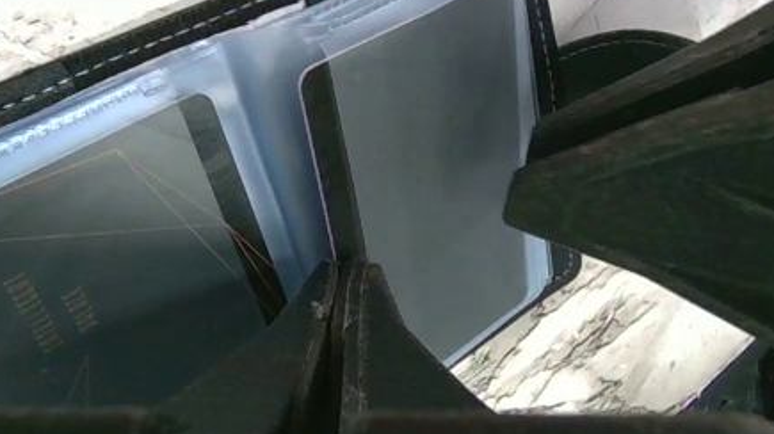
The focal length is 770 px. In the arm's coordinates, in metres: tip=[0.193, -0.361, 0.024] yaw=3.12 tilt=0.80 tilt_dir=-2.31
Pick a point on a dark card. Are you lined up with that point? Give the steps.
Dark card: pixel (82, 289)
Going straight down, the gripper lands at: (309, 256)
Gap right in the image: about -0.047 m
Gap up in the image: about 0.009 m, ignoring height (the point only appears below the landing spot because of the viewpoint)
Image right, in the arm's axes = (cos(yaw), sin(yaw)) = (cos(3.12), sin(3.12)) = (-1.000, 0.022)
Image up, in the arm's axes = (-sin(yaw), cos(yaw)) = (-0.022, -1.000)
Move = gap right * image right + gap up * image up = -0.047 * (-1.000, 0.022) + 0.009 * (-0.022, -1.000) = (0.047, -0.010) m
Goal = tip + move = (0.193, -0.361) + (0.047, -0.010) = (0.240, -0.371) m
Distance to move = sqrt(0.047^2 + (-0.010)^2) = 0.048 m
Lined up (within 0.02 m)? 0.048 >= 0.02, so no
